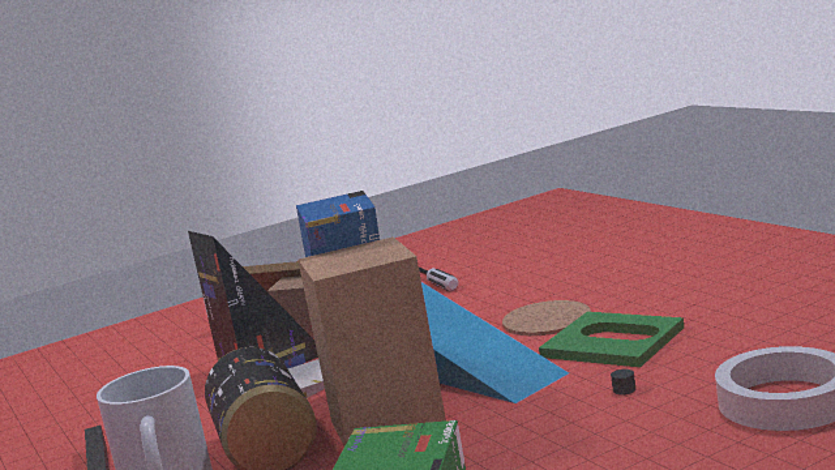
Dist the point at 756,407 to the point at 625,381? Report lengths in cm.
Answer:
Approx. 12.2 centimetres
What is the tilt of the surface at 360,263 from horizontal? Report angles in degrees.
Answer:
Approx. 1°
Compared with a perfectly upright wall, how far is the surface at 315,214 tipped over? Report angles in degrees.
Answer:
Approx. 78°
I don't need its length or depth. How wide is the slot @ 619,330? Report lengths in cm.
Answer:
Approx. 3.6 centimetres
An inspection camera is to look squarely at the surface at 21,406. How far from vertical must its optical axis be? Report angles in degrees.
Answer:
Approx. 0°
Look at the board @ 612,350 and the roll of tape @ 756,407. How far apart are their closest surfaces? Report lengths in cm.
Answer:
Approx. 9.0 centimetres
